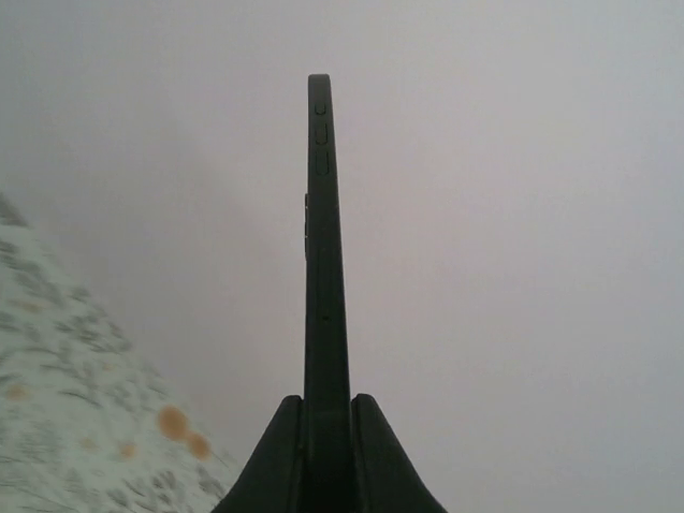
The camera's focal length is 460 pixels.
Prompt: how far away is point (x=480, y=305) from point (x=501, y=464)
A) 35.1 centimeters
B) 17.3 centimeters
C) 70.9 centimeters
Response: B

Prompt: How far off is point (x=377, y=196) from point (x=54, y=387)?
A) 35.6 centimeters
B) 22.7 centimeters
Response: A

Prompt: closer to camera: point (x=501, y=464) or point (x=479, y=195)?
A) point (x=479, y=195)
B) point (x=501, y=464)
Response: A

Prompt: How far away from the viewer does point (x=459, y=361) sit?
A) 265.9 centimeters
B) 147.1 centimeters
C) 81.4 centimeters
D) 45.0 centimeters
Response: D

